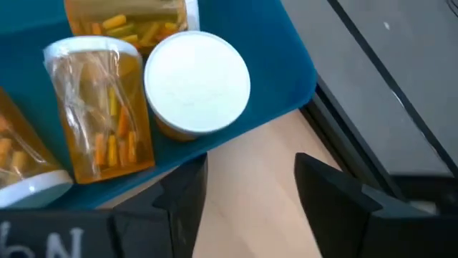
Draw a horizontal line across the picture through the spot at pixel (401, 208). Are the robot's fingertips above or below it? above
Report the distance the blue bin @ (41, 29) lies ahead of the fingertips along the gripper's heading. approximately 5.8 cm
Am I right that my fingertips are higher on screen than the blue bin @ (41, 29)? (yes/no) no
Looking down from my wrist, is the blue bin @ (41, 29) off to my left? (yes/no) yes
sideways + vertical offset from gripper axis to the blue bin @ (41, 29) left: 12.6 cm and up: 6.3 cm
